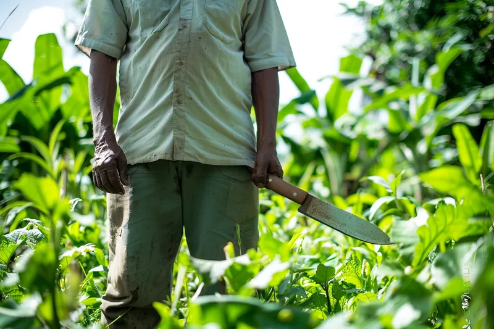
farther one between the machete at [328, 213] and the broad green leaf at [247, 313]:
The machete
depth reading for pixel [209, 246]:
2.51 m
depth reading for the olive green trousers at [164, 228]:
2.58 m
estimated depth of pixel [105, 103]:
2.58 m
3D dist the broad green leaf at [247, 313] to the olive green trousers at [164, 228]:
1.04 m
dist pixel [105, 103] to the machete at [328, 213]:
0.86 m
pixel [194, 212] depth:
2.59 m
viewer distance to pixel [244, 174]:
2.62 m
